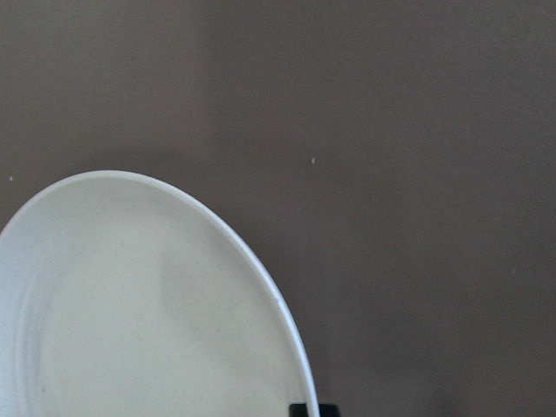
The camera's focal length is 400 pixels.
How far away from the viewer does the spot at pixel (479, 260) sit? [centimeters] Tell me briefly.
Around 15.3 cm.
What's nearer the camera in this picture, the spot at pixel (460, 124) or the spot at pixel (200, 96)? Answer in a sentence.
I'd say the spot at pixel (460, 124).
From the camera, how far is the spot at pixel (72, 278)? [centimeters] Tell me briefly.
Close to 21.4 cm.
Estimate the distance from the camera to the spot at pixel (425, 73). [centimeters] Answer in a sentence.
It's roughly 15.7 cm from the lens.
